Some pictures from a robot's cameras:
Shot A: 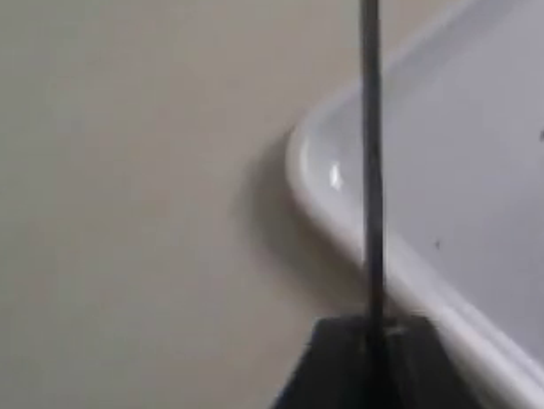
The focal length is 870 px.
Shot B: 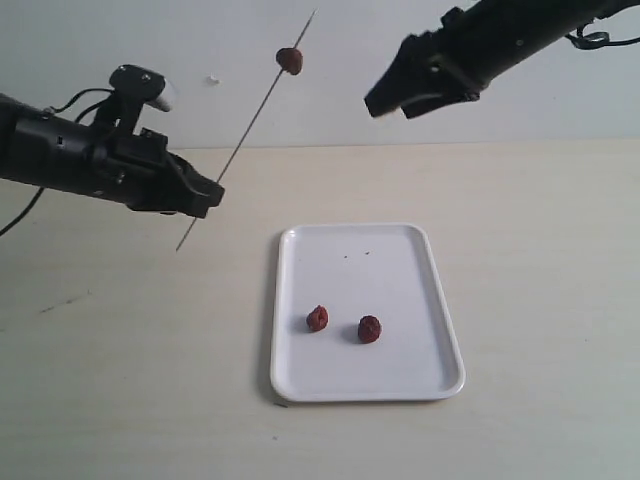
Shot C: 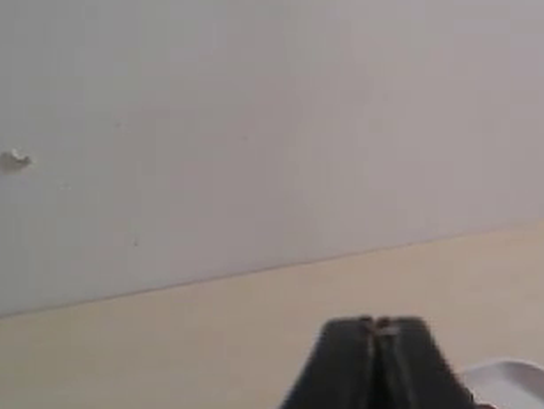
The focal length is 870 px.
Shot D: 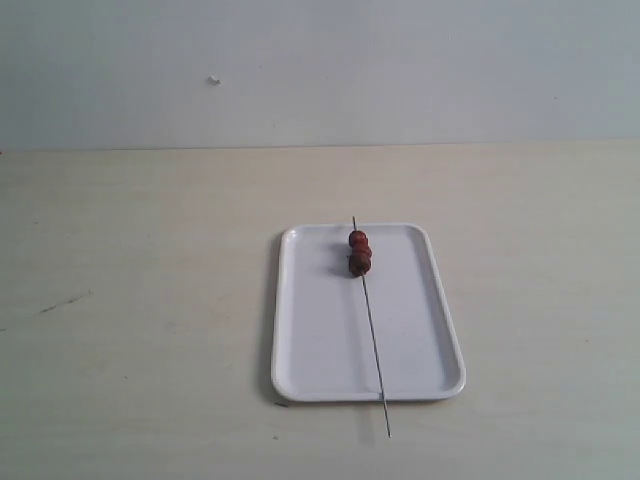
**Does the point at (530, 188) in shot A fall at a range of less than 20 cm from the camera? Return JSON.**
{"answer": false}

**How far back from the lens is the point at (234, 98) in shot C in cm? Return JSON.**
{"answer_cm": 70}

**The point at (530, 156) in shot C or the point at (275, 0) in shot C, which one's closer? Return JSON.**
{"answer": "point at (275, 0) in shot C"}

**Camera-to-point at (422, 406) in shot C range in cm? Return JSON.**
{"answer_cm": 9}

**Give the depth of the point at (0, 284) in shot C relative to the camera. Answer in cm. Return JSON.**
{"answer_cm": 69}

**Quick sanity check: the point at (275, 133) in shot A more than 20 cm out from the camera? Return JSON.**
{"answer": true}

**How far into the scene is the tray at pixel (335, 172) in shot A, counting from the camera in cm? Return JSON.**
{"answer_cm": 28}

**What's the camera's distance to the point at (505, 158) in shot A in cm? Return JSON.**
{"answer_cm": 29}

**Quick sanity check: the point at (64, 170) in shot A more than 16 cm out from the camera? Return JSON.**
{"answer": true}

